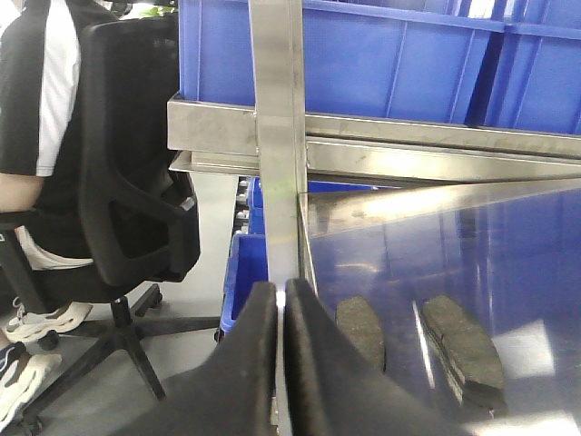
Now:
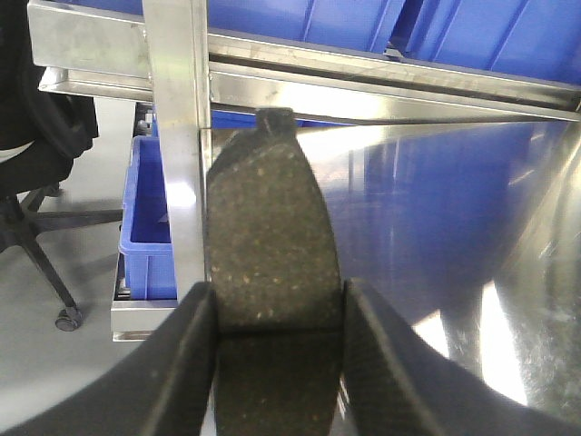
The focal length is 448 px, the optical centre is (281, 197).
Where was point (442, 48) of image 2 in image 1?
[520, 117]
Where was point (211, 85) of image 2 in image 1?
[308, 154]
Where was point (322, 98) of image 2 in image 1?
[408, 161]
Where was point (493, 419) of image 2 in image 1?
on the gripper
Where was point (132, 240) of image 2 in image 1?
[232, 318]
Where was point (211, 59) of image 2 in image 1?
[306, 134]
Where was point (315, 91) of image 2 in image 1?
[400, 155]
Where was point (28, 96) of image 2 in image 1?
[150, 202]
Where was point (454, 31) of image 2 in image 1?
[529, 102]
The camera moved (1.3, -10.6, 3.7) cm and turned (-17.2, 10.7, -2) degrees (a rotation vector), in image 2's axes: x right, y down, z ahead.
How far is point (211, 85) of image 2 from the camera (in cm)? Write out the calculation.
Match in image 1: (308, 154)
Lens distortion: small
Without the rotation = (308, 154) rotated by (17.2, -10.7, 2) degrees = (226, 8)
Shift in y = 8 - 85 = -77 px
Pixels from centre = 8 - 197 = -189 px
Depth = (focal length * move down - pixels from centre * move ahead) / shift = (448 * (-10.6) - (-189) * 3.7) / (-77) = (-4748.8 - (-699.3)) / (-77) = -4049.5 / (-77) = 52.6 cm
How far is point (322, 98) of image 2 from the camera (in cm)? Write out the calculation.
Match in image 1: (408, 161)
Lens distortion: small
Without the rotation = (408, 161) rotated by (17.2, -10.7, 2) degrees = (330, 25)
Shift in y = 25 - 98 = -73 px
Pixels from centre = 25 - 197 = -172 px
Depth = (focal length * move down - pixels from centre * move ahead) / shift = (448 * (-10.6) - (-172) * 3.7) / (-73) = (-4748.8 - (-636.4)) / (-73) = -4112.4 / (-73) = 56.3 cm
